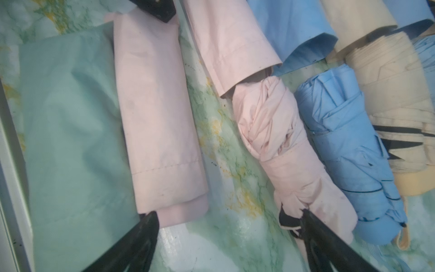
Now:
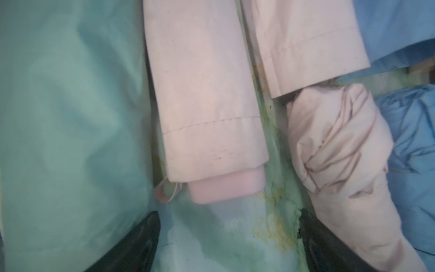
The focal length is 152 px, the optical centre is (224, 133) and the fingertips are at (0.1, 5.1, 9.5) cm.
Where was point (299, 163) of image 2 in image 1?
[243, 139]
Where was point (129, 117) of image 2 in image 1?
[111, 125]
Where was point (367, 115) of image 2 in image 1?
[277, 94]
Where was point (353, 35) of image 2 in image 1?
[260, 44]
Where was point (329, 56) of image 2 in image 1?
[246, 61]
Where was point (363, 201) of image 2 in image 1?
[287, 155]
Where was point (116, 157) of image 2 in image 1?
[103, 152]
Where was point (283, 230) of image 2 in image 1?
[251, 200]
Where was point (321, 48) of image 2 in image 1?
[241, 56]
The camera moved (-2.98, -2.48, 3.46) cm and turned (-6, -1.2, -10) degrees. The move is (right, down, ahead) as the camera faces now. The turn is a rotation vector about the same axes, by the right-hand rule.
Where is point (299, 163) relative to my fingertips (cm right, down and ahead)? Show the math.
In image 1: (243, 139)
Lens distortion: small
With the camera's turn undone = (243, 139) rotated by (6, 1.2, 10) degrees = (246, 127)
Disparity in x = 246 − 299 = -53 px
Pixels from centre = 246 − 224 = 22 px
Depth = (focal length × move right − pixels from centre × move ahead) ÷ disparity = (152 × (-2.98) − 22 × 3.46) ÷ (-53) = (-452.96 − 76.12) ÷ (-53) = -529.08 ÷ (-53) = 10.0 cm
Right of the camera ≈ 4.9 cm
Down from the camera ≈ 1.8 cm
From the fingertips = (right, down, depth) − fingertips = (4.9, 1.8, 10.0) − (0.1, 5.1, 9.5) = (4.8, -3.3, 0.5) cm
Between the fingers? no
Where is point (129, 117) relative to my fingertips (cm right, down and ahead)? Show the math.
In image 1: (111, 125)
Lens distortion: small
With the camera's turn undone = (111, 125) rotated by (6, 1.2, 10) degrees = (118, 90)
Disparity in y = 90 − 117 = -27 px
Pixels from centre = 90 − 133 = -43 px
Depth = (focal length × move down − pixels from centre × move ahead) ÷ disparity = (152 × (-2.48) − (-43) × 3.46) ÷ (-27) = (-376.96 − (-148.78)) ÷ (-27) = -228.18 ÷ (-27) = 8.5 cm
Right of the camera = (x − centre x) × depth ÷ focal length = (129 − 224) × 8.5 ÷ 152 = -5.3 cm
Down from the camera = (y − centre y) × depth ÷ focal length = (117 − 133) × 8.5 ÷ 152 = -0.9 cm
From the fingertips = (right, down, depth) − fingertips = (-5.3, -0.9, 8.5) − (0.1, 5.1, 9.5) = (-5.4, -6.0, -1.0) cm
Between the fingers? no
